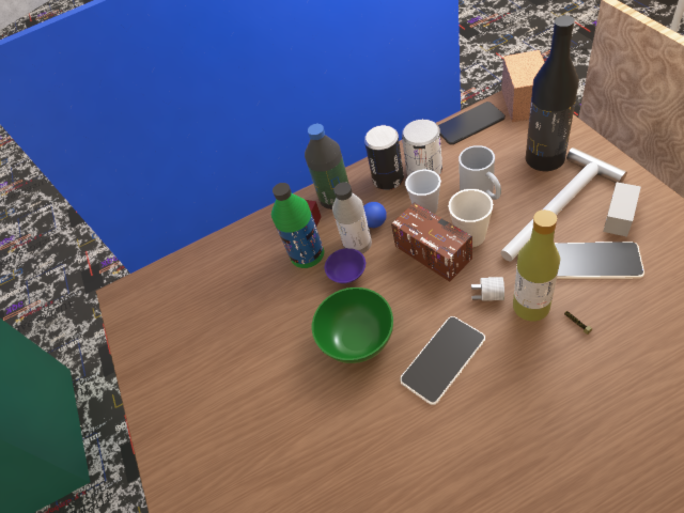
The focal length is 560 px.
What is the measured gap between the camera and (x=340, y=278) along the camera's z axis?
1.040 metres

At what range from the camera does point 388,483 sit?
814 mm

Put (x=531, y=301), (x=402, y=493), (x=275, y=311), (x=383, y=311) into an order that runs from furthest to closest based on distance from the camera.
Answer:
(x=275, y=311)
(x=383, y=311)
(x=531, y=301)
(x=402, y=493)

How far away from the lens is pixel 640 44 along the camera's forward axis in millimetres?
1184

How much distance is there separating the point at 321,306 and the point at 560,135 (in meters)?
0.542

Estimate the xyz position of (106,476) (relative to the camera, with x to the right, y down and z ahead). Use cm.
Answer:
(-69.1, 64.4, 163.4)

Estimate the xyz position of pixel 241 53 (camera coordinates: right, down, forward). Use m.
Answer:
(-0.226, -0.453, 1.246)

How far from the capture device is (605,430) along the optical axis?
80.1 cm

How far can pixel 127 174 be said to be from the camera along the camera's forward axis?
1.329 metres

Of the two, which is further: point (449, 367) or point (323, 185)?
point (323, 185)

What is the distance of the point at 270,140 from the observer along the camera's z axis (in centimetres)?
144.6

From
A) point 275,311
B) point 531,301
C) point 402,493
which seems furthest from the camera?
point 275,311

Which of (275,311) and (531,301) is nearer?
(531,301)

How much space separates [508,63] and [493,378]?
0.680 m

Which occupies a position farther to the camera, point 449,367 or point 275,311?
point 275,311

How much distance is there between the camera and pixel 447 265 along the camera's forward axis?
37.70 inches

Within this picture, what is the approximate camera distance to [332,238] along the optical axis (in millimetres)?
1104

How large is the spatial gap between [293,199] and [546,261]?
0.424 m

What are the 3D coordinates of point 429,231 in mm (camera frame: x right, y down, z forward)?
(153, -44, 982)

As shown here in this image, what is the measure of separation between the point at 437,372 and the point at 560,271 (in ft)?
0.920

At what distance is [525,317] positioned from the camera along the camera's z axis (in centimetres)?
92.0

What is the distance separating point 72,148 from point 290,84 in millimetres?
517

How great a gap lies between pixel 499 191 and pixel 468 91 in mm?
1442
